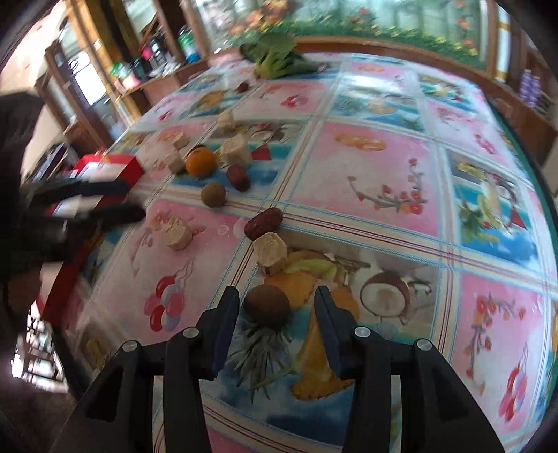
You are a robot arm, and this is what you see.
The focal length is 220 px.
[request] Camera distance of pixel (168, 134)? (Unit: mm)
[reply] Roughly 302mm.
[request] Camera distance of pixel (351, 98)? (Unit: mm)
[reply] Roughly 251mm.
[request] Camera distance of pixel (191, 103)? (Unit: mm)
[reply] Roughly 364mm.
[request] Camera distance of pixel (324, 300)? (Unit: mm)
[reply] Roughly 99mm.
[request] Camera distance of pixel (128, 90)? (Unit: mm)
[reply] Roughly 1245mm.
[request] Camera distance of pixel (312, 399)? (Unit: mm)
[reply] Roughly 93mm.
